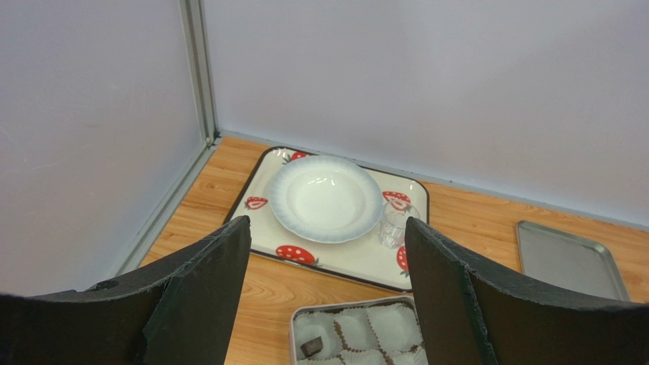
the white bowl at column 325, row 196_width (inches) = 8
depth of the white bowl at column 325, row 196 (inches) = 25
the strawberry-print tray at column 357, row 260 distance from viewpoint (inches) = 22
